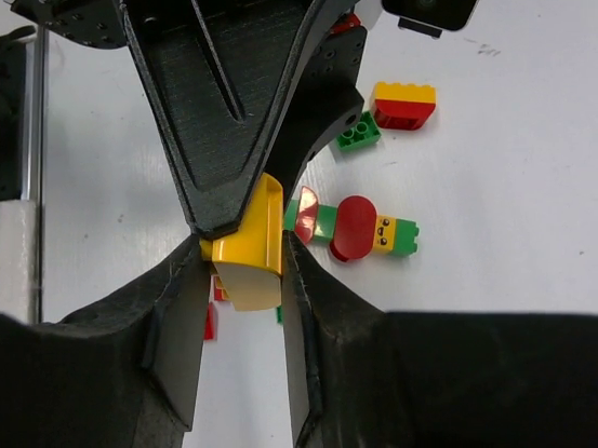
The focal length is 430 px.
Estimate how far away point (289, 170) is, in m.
0.201
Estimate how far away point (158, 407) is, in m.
0.072
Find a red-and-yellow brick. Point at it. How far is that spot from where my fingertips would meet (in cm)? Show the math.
Where the fingertips would meet: pixel (245, 239), depth ~ 14.9 cm
Red-and-yellow brick: pixel (403, 105), depth ~ 44.6 cm
Ahead = object depth - fingertip depth = 44.6 - 14.9 = 29.7 cm
Right of the fingertips ~ 15.6 cm
Down from the fingertips ~ -10.4 cm
Straight-line distance = sqrt(ahead**2 + right**2 + down**2) = sqrt(29.7**2 + 15.6**2 + (-10.4)**2) = 35.1 cm
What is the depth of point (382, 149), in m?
0.466
